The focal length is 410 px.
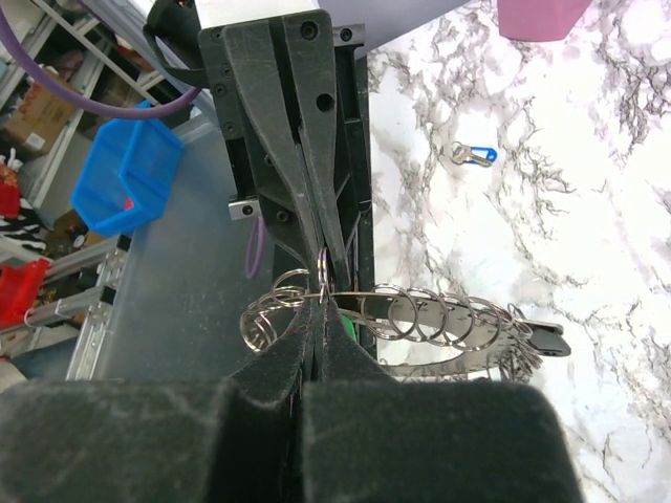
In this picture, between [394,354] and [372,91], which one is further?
[372,91]

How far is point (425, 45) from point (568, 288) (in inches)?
17.76

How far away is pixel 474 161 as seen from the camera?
0.495 metres

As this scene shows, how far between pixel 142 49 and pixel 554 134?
24.19 inches

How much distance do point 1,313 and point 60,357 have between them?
6.03 inches

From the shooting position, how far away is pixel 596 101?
44.9cm

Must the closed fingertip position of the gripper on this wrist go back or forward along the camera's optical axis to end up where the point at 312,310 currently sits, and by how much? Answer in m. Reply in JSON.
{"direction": "back", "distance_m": 0.019}

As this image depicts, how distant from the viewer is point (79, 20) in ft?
7.396

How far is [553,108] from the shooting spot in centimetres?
47.3

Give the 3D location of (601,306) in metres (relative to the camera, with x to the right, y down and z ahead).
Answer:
(0.232, 0.046, 0.359)

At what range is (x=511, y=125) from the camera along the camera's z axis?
1.615 ft

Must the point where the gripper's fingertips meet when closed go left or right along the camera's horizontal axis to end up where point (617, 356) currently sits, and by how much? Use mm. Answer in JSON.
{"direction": "right", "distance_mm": 237}

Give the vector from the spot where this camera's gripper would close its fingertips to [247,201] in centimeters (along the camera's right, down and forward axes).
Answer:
(-4.2, -4.7, 7.1)

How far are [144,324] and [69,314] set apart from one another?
0.239 meters

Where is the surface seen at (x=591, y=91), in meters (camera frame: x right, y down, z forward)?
(0.285, -0.182, 0.458)

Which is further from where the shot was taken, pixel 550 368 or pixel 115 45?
pixel 115 45

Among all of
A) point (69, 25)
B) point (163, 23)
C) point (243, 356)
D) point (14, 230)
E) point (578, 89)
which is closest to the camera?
point (163, 23)

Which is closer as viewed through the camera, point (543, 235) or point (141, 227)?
point (543, 235)

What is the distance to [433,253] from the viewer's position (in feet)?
1.542

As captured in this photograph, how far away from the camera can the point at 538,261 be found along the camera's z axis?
40.5 cm

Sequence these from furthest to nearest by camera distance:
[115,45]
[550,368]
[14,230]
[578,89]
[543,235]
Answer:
1. [115,45]
2. [14,230]
3. [578,89]
4. [543,235]
5. [550,368]

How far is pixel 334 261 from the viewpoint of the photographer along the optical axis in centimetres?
15.5

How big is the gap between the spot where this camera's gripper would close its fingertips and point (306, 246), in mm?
26

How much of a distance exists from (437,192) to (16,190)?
6.410 feet

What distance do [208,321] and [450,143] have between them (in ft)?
1.390

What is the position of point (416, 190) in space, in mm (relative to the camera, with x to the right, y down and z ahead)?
(99, -81, 522)

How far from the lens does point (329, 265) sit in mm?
158
